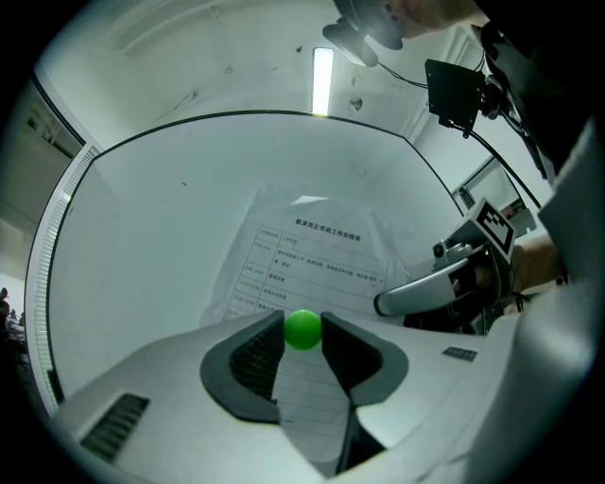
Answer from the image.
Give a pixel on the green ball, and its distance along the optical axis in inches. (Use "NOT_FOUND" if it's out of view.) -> column 303, row 327, 3.9 inches
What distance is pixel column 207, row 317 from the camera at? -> 4.2 inches
